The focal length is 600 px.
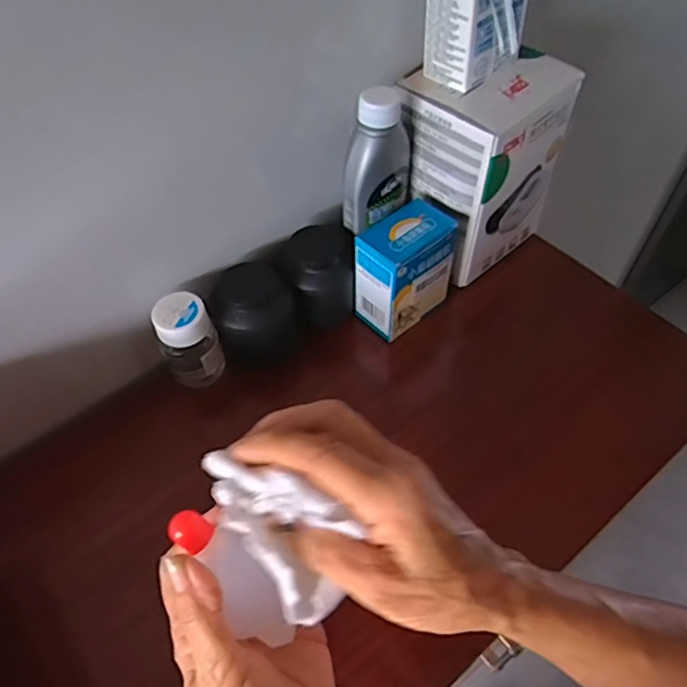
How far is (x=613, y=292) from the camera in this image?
21.11 inches

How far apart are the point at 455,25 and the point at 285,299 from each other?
0.231m

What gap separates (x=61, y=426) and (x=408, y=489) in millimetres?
337

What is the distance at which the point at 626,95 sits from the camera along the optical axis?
1.197 meters

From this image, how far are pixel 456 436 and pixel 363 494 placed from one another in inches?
16.76

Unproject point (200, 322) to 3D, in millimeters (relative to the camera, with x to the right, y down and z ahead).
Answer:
(-106, -16, 448)

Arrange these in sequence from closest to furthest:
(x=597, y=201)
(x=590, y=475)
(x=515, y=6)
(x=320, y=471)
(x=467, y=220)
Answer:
(x=320, y=471), (x=515, y=6), (x=467, y=220), (x=590, y=475), (x=597, y=201)

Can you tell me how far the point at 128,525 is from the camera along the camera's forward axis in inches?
19.33

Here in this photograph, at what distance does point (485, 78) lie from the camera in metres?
0.457

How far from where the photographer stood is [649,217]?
1.322 metres

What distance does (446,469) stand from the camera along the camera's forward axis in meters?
0.667

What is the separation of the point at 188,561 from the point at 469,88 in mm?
373

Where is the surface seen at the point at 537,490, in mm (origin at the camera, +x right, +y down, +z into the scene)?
(202, 153, 623)

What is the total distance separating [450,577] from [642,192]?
49.78 inches

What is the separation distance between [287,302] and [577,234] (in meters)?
1.208

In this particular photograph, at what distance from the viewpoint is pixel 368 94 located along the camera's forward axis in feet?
1.427

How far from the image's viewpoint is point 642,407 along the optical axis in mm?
528

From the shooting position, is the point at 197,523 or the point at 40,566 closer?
the point at 197,523

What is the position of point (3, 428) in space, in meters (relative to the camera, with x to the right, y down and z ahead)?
(-0.252, 0.063, 0.447)

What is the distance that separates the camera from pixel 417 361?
2.140 ft

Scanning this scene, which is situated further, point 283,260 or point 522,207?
point 522,207

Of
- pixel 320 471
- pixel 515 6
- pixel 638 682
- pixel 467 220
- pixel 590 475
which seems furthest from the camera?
pixel 590 475

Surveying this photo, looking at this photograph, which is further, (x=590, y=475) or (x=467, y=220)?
(x=590, y=475)
